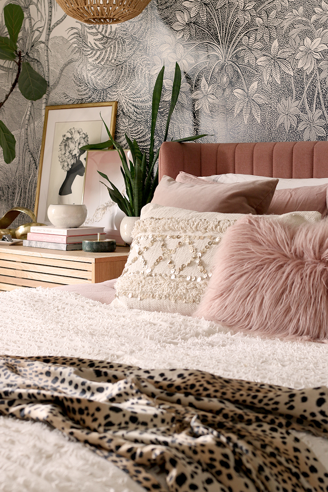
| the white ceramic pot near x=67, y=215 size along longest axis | 0.16 meters |
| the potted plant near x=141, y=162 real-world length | 0.71 meters |
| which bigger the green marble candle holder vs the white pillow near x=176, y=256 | the white pillow |
